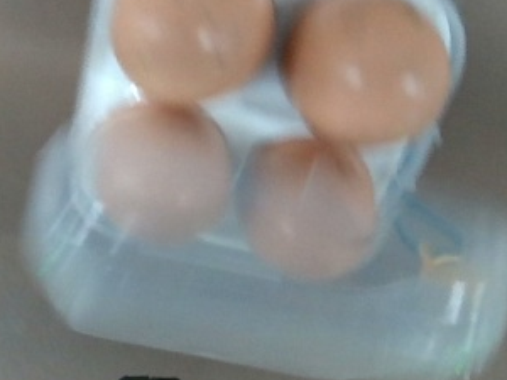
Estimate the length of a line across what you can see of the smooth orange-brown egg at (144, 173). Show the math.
Actual span ≈ 4.1 cm
Edge pixels: (93, 173), (232, 173)
Span in the image = 232 − 93 = 139 px
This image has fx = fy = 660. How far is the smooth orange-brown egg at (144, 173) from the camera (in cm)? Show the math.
Distance = focal length × actual span ÷ span in the image = 660 × 4.1 ÷ 139 = 19.5 cm
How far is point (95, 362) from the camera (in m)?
0.28
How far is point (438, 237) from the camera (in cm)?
24.7
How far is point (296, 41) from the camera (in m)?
0.18
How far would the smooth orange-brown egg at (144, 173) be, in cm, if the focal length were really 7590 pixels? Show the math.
Distance = focal length × actual span ÷ span in the image = 7590 × 4.1 ÷ 139 = 223.9 cm
